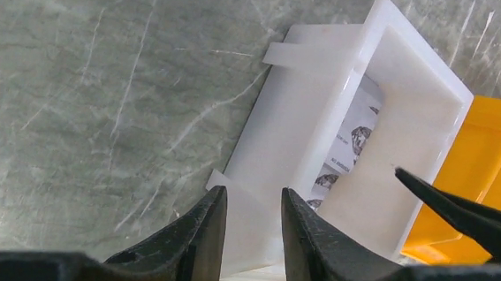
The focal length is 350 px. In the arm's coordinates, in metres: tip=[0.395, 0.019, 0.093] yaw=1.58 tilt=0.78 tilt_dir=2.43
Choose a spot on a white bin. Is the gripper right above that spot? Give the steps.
White bin: pixel (321, 63)
Where the gripper would land: (187, 145)
Offset right in the picture ≈ 0.057 m
Offset up in the picture ≈ 0.050 m
Picture right, in the arm's axes = (cos(yaw), sin(yaw)) = (cos(1.58), sin(1.58)) = (-0.009, 1.000)
Picture up, in the arm's axes = (-sin(yaw), cos(yaw)) = (-1.000, -0.009)
Move = offset right × picture right + offset up × picture up = 0.057 × (-0.009, 1.000) + 0.050 × (-1.000, -0.009) = (-0.051, 0.057) m
New position = tip + move = (0.395, 0.019) + (-0.051, 0.057) = (0.344, 0.076) m
Distance to move = √((-0.051)² + 0.057²) = 0.076 m
Lined up (within 0.02 m)? 0.076 ≥ 0.02, so no
